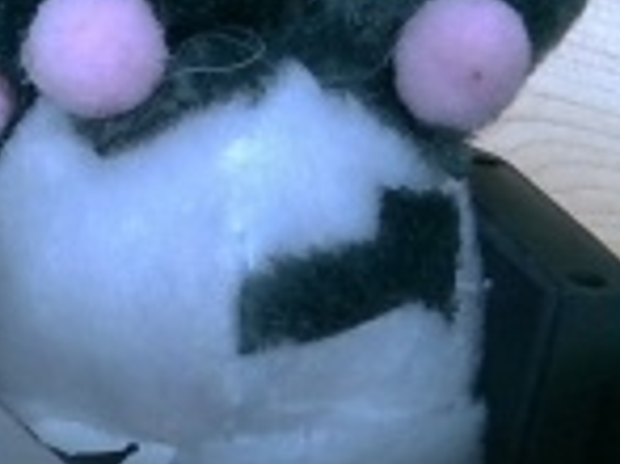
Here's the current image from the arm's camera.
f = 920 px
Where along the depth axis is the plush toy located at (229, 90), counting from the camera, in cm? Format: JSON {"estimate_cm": 7.0}
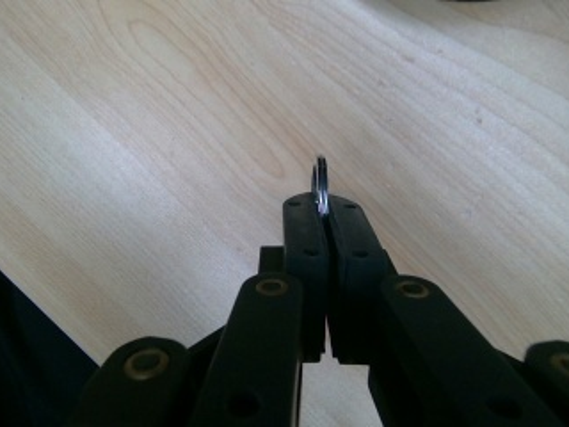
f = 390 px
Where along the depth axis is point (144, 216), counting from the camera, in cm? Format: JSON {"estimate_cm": 19.0}
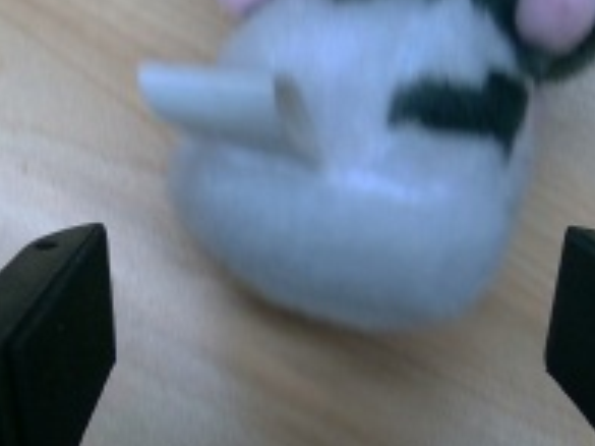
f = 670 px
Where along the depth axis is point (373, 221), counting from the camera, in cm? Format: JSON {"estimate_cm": 8.1}
